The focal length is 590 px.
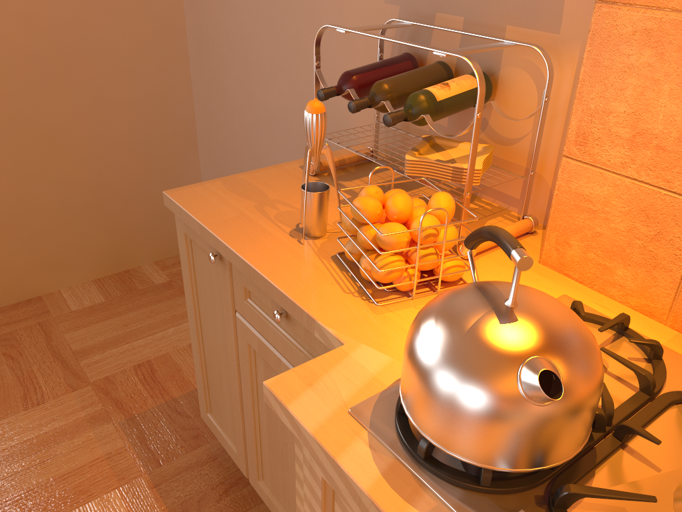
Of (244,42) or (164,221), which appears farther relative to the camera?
(164,221)

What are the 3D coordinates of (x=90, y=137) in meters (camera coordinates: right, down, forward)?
(-1.04, -0.49, 2.45)

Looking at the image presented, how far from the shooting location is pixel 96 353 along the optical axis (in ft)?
7.41

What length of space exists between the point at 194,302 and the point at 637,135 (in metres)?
1.10

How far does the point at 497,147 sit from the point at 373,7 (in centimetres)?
53

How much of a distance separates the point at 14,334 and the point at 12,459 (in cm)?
69

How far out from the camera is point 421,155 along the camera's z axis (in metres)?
1.24

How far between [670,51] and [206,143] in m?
2.12

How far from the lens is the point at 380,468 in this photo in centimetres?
72

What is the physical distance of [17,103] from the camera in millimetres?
2235

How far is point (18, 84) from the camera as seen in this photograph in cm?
221

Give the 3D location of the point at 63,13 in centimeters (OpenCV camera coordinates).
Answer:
(-104, -91, 221)

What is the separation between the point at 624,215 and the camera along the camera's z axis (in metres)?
1.00

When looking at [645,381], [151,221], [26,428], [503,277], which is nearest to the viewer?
[645,381]

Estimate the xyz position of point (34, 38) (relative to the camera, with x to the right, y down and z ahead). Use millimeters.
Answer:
(-1132, -804, 2184)

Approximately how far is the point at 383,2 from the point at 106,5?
1.31m

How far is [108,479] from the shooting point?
5.77 ft

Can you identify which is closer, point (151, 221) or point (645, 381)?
point (645, 381)

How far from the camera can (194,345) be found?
1654 mm

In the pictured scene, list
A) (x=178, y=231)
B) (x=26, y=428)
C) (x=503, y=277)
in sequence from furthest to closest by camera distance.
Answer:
(x=26, y=428) > (x=178, y=231) > (x=503, y=277)

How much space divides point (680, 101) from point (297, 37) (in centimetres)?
127

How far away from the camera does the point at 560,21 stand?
3.77ft
